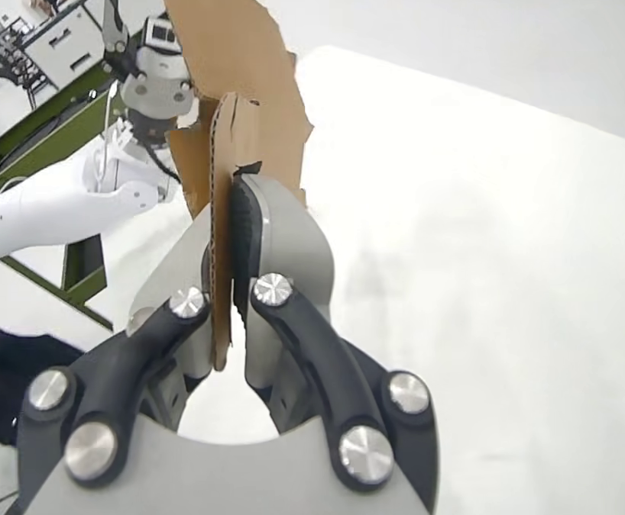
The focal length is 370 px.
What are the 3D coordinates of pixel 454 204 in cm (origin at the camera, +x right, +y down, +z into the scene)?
(14.6, -5.6, 41.9)

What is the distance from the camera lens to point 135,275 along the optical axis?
1.825 ft

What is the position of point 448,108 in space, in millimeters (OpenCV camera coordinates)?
(173, -191, 490)

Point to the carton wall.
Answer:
(233, 65)

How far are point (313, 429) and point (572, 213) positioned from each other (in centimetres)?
38.5

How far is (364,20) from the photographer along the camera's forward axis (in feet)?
6.856

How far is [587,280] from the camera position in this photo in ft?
1.104

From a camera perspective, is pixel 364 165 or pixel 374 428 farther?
pixel 364 165

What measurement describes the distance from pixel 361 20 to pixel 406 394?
2.484m

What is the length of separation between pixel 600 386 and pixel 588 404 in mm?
16

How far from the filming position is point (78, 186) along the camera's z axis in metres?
0.385

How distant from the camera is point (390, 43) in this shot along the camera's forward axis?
1846 mm

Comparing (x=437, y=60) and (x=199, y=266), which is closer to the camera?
(x=199, y=266)

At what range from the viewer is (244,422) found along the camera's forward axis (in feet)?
1.249

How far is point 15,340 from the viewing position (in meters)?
0.764

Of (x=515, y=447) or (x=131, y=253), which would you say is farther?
(x=131, y=253)

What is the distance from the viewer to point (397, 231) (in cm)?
42.8

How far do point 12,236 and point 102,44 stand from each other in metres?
1.478
